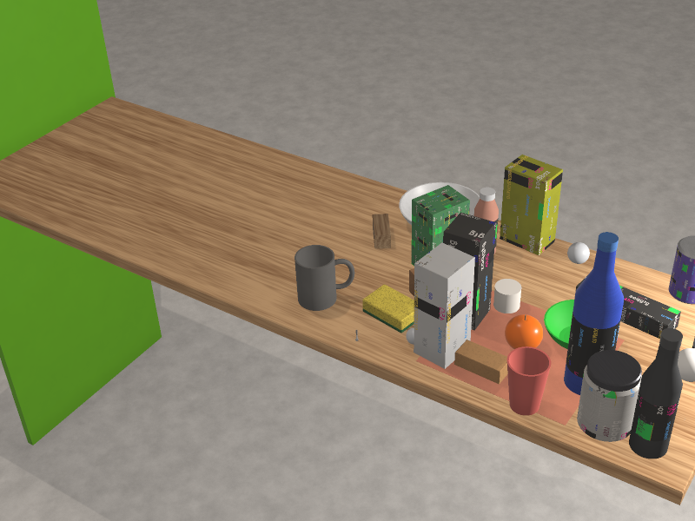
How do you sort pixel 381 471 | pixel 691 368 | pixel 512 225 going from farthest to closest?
pixel 381 471
pixel 512 225
pixel 691 368

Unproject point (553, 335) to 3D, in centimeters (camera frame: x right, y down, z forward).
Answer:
(35.9, 13.1, 172.2)

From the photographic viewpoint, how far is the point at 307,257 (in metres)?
1.872

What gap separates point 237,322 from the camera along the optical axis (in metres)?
3.155

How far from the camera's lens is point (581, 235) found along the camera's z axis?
136.63 inches

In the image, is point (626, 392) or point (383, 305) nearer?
point (626, 392)

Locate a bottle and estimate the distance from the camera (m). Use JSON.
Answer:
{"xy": [658, 399], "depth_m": 1.472}

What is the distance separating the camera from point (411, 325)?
181.7 cm

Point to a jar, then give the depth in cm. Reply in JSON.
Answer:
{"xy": [609, 395], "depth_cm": 151.2}

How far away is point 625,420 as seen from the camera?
154.6cm

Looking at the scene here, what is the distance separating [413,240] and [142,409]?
1265 millimetres

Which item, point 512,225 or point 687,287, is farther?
point 512,225

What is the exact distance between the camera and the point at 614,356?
1552mm

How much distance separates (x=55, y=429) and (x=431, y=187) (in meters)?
1.375

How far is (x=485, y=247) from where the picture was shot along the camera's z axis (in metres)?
1.717

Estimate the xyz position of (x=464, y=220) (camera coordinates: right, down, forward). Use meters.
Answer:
(0.205, -0.071, 1.738)

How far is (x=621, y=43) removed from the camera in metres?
4.702

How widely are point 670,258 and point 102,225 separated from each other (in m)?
2.035

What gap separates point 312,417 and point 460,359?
1168 millimetres
